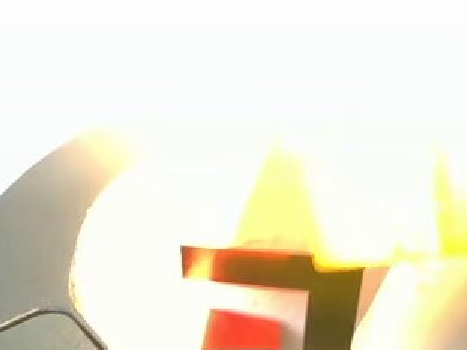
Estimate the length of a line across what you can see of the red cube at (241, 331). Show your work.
Actual size ≈ 3.0 cm
Endpoints: (206, 331), (283, 331)
Apparent size = 283 − 206 = 77 px
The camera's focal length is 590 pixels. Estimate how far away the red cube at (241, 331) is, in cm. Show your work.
Distance from the camera = focal length × actual size / apparent size = 590 × 3.0 / 77 = 23.0 cm
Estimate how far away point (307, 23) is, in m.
0.16
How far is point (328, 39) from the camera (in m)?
0.17
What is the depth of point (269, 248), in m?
0.21
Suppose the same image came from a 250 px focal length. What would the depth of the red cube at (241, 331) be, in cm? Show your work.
Distance from the camera = focal length × actual size / apparent size = 250 × 3.0 / 77 = 9.7 cm
